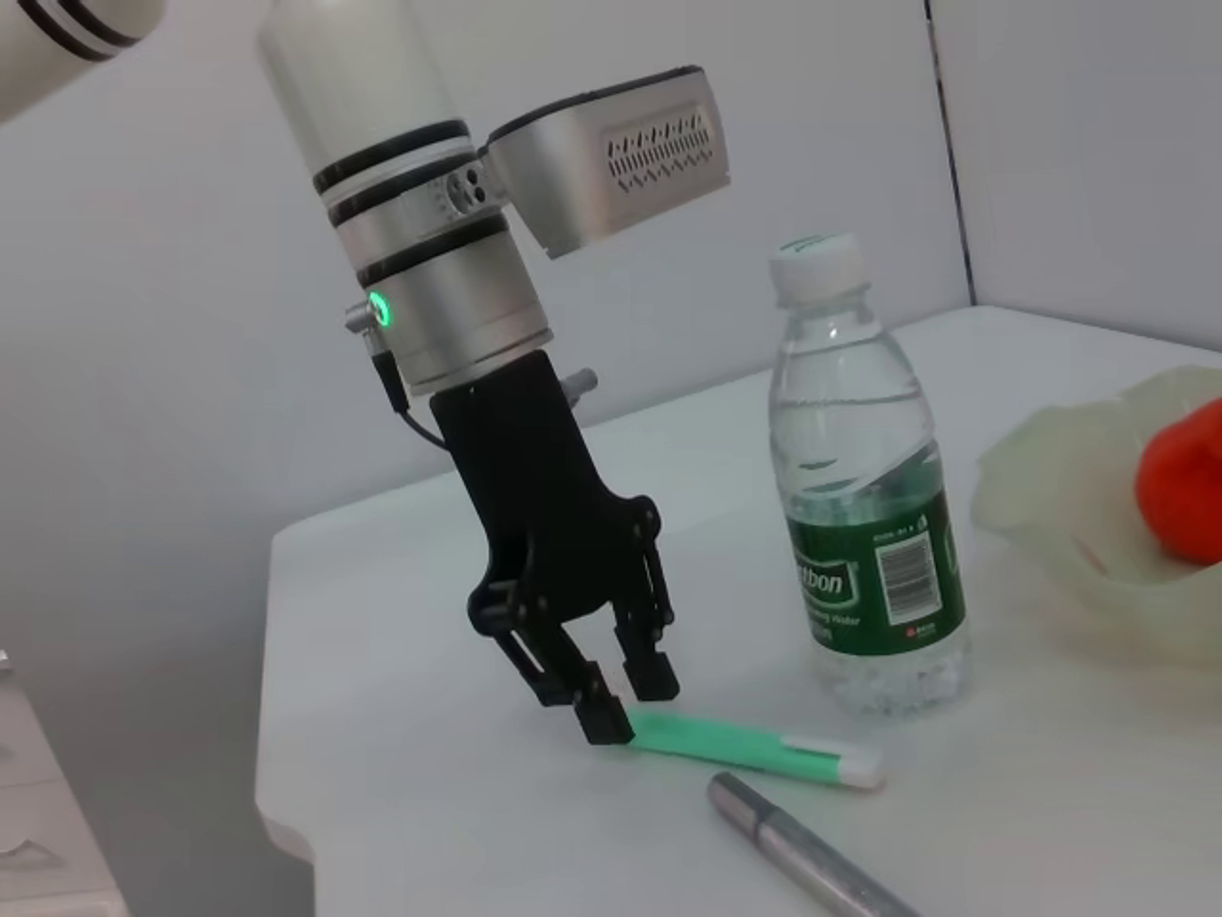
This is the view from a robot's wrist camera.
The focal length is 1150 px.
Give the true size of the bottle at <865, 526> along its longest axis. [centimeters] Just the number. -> 17.8
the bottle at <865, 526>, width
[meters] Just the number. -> 0.059
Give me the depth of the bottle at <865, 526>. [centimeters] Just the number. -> 40.8
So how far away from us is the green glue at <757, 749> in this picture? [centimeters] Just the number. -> 42.5
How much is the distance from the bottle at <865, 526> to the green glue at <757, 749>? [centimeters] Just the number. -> 9.2
